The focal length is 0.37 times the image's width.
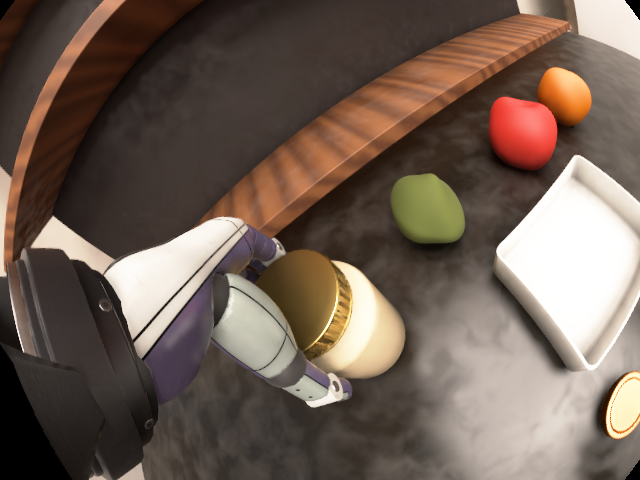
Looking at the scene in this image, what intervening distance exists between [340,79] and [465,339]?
0.440 metres

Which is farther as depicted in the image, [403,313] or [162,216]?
[162,216]

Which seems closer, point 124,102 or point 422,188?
point 422,188

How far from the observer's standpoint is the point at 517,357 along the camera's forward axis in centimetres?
13.2

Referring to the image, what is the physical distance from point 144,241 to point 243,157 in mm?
289

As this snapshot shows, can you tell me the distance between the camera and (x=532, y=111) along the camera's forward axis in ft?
0.508

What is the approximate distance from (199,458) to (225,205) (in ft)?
1.474

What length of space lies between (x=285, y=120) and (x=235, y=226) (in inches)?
13.42

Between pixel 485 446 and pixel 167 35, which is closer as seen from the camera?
pixel 485 446

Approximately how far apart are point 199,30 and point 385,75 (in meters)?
0.346

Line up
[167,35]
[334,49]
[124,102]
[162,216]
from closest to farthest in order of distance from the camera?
1. [167,35]
2. [124,102]
3. [334,49]
4. [162,216]

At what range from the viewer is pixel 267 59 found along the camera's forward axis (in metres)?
0.298

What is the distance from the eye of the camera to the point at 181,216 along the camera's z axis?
418 mm

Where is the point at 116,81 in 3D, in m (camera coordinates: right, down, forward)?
(-0.320, -0.249, 0.205)

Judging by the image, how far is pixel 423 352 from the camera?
0.185m

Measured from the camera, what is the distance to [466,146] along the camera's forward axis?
27.5 cm

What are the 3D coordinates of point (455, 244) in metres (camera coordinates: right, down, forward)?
(0.145, 0.005, 0.221)

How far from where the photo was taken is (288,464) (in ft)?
0.571

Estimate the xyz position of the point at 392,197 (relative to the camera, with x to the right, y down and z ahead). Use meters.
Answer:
(0.077, -0.045, 0.238)

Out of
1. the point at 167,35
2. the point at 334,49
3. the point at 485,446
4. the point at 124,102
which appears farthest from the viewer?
the point at 334,49

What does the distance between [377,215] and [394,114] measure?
14.2 cm

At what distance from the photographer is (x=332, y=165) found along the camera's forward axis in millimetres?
281

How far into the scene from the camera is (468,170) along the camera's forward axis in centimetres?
25.5
